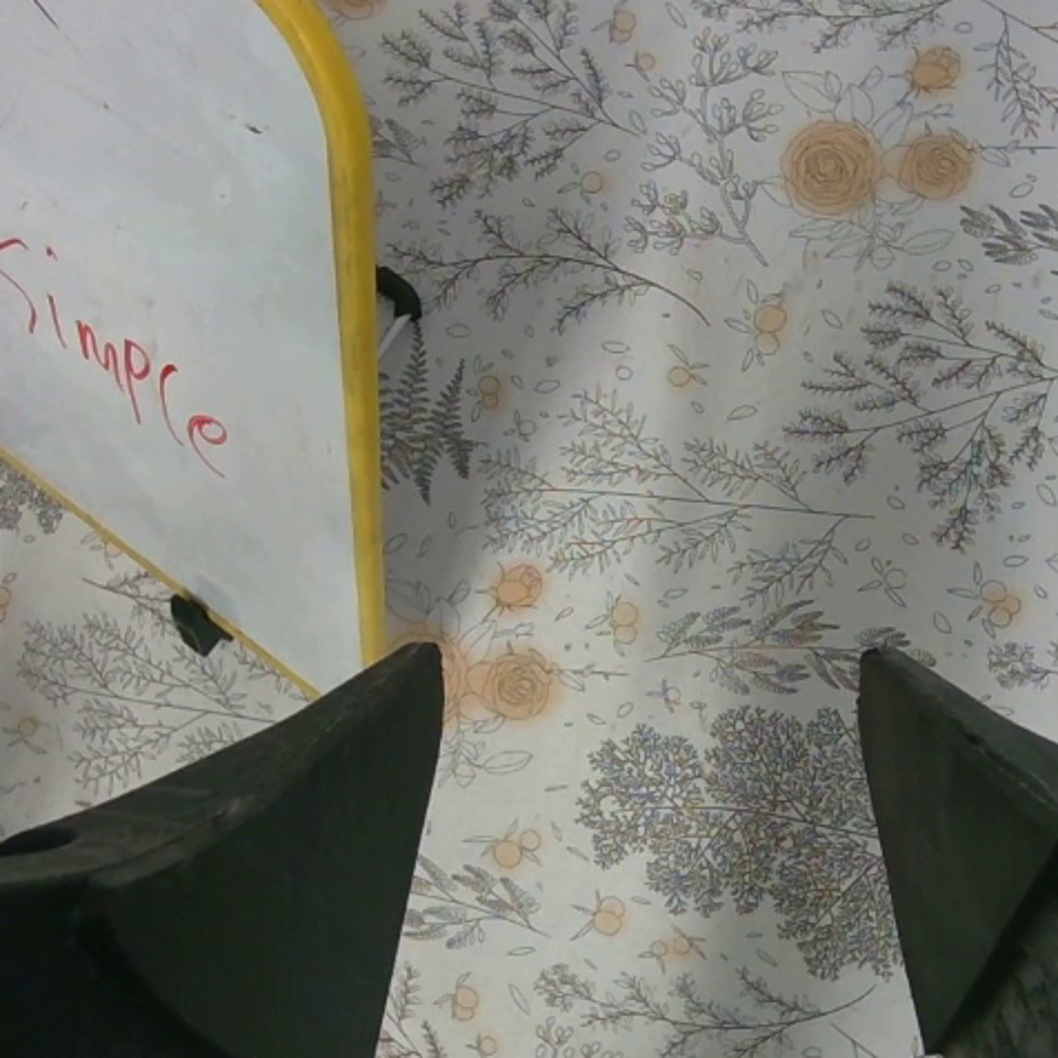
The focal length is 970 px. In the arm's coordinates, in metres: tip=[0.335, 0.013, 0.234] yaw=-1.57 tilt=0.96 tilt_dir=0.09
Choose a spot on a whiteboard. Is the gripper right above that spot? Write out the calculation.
Whiteboard: pixel (25, 176)
Going straight down, the gripper lands at: (731, 633)
Error right in the image ~ -0.157 m
Error up in the image ~ 0.109 m
Image right, in the arm's axes = (cos(yaw), sin(yaw)) = (cos(-1.57), sin(-1.57)) = (0.001, -1.000)
Image up, in the arm's axes = (-sin(yaw), cos(yaw)) = (1.000, 0.001)
Move = error right * image right + error up * image up = -0.157 * (0.001, -1.000) + 0.109 * (1.000, 0.001) = (0.109, 0.157) m
Target = tip + move = (0.335, 0.013) + (0.109, 0.157) = (0.444, 0.170) m
Length of the move = sqrt(0.109**2 + 0.157**2) = 0.191 m
Lined up (within 0.02 m)? 0.191 >= 0.02, so no
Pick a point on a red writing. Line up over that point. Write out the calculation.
Red writing: pixel (123, 361)
Going straight down, the gripper lands at: (731, 633)
Error right in the image ~ -0.159 m
Error up in the image ~ 0.075 m
Image right, in the arm's axes = (cos(yaw), sin(yaw)) = (cos(-1.57), sin(-1.57)) = (0.001, -1.000)
Image up, in the arm's axes = (-sin(yaw), cos(yaw)) = (1.000, 0.001)
Move = error right * image right + error up * image up = -0.159 * (0.001, -1.000) + 0.075 * (1.000, 0.001) = (0.075, 0.159) m
Target = tip + move = (0.335, 0.013) + (0.075, 0.159) = (0.410, 0.172) m
Length of the move = sqrt(0.075**2 + 0.159**2) = 0.176 m
Lined up to begin with (within 0.02 m)? 0.176 >= 0.02, so no
